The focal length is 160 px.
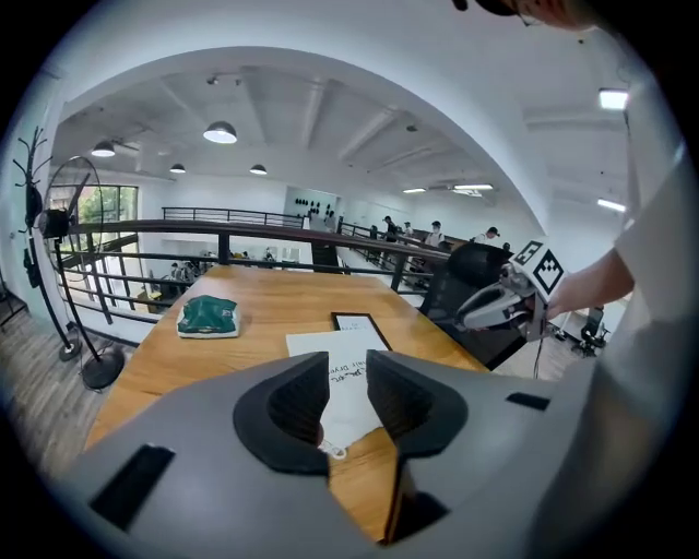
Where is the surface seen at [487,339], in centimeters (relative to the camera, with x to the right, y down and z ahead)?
(53.1, 24.5, 48.0)

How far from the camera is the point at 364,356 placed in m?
0.402

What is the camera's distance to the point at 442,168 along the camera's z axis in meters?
4.220

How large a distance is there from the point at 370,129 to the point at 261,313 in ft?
15.418

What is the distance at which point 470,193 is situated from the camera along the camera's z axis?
392.2 centimetres

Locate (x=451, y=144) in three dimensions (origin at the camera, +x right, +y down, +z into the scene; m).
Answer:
(2.513, -3.098, 2.902)

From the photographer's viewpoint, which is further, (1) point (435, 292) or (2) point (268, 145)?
(2) point (268, 145)

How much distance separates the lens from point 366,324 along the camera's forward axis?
556mm

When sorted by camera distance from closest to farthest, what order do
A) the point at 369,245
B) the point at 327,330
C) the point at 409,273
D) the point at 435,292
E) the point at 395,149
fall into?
the point at 327,330 → the point at 435,292 → the point at 369,245 → the point at 409,273 → the point at 395,149

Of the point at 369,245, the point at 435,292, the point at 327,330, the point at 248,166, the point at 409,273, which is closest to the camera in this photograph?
the point at 327,330

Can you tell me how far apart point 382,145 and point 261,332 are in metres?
5.582

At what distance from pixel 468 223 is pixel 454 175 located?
1725 millimetres

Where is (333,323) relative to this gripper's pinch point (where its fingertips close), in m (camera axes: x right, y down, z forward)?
(-0.050, 0.110, 0.414)

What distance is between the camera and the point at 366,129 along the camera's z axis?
3408mm

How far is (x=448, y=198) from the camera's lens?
5.362 meters

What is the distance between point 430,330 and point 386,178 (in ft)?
23.891

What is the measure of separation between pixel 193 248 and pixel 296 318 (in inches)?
309.58

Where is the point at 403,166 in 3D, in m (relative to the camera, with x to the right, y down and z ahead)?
(2.005, -3.780, 4.979)

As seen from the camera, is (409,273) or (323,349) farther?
(409,273)

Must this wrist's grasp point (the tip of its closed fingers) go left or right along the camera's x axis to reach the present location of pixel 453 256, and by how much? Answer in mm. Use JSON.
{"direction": "right", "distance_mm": 461}

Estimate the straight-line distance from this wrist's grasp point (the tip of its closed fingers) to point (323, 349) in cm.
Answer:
32.0

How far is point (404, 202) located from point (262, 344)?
7.860 metres

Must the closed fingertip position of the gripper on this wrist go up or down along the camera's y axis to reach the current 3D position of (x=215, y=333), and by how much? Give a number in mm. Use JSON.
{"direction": "down", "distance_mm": 98}

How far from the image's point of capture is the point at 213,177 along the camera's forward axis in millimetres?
4485

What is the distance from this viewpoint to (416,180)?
590.6cm

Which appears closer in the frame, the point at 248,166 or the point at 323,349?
the point at 323,349

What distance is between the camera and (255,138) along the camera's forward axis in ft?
13.012
